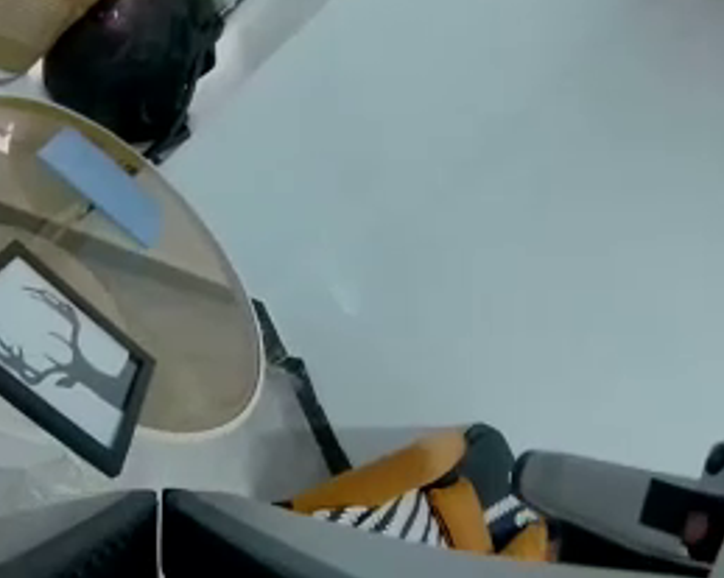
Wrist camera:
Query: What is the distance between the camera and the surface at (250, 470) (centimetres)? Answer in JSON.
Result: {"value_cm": 128.6}
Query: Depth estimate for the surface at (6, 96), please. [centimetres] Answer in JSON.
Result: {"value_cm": 45.7}
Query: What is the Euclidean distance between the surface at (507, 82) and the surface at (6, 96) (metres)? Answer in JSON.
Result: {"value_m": 1.631}
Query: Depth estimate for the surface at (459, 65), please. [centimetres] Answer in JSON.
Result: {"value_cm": 136.8}
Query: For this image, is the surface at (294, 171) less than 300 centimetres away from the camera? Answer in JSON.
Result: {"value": true}
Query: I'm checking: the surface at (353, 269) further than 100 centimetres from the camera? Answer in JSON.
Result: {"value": true}
